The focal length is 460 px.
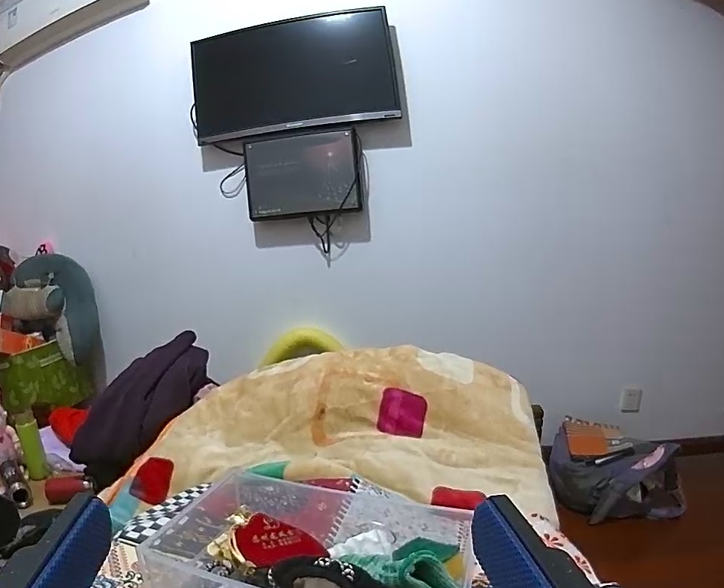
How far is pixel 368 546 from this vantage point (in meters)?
0.354

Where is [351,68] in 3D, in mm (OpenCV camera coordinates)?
(-10, -777, 1466)

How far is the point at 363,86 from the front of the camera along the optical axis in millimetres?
1471

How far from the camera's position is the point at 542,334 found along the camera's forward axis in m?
1.591

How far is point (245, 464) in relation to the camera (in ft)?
2.404

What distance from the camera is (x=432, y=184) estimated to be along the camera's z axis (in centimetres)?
156.6

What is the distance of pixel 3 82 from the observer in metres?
1.673

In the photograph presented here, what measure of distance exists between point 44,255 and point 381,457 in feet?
5.784

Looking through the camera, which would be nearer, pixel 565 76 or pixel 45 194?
pixel 565 76

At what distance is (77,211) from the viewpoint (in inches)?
67.49

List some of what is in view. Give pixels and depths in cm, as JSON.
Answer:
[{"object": "backpack", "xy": [618, 480], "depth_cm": 118.5}, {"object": "folded beige blanket", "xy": [378, 420], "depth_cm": 79.4}, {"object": "red pouch", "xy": [276, 544], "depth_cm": 32.5}]

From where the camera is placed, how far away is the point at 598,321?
61.48 inches

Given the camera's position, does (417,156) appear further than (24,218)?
No

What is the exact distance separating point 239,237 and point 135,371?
76.6 cm

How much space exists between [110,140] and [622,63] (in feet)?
6.721

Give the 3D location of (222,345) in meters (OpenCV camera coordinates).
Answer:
(-0.536, 0.194, 1.730)

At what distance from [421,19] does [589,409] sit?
5.111ft

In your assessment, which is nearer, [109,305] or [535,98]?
[535,98]
